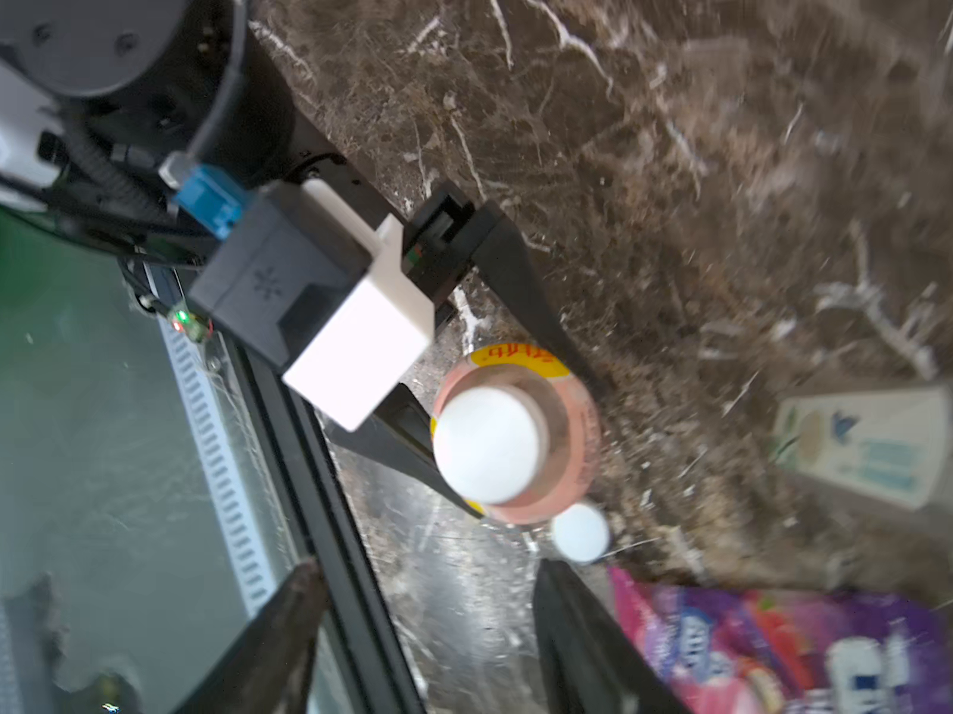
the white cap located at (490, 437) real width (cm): 3
